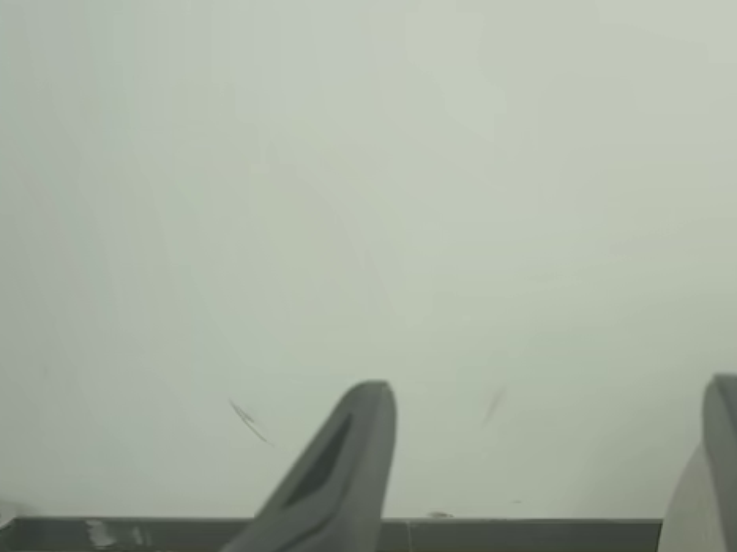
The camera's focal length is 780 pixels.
How much distance separates the camera from the spot at pixel (733, 335)?
A) 71 centimetres B) 489 centimetres C) 136 centimetres D) 258 centimetres

A

How much distance separates the camera from the spot at pixel (133, 540)?
A) 95 centimetres B) 156 centimetres C) 58 centimetres

A

How much distance separates the camera from the spot at pixel (145, 262)?
A) 343 centimetres B) 134 centimetres C) 214 centimetres D) 83 centimetres

D

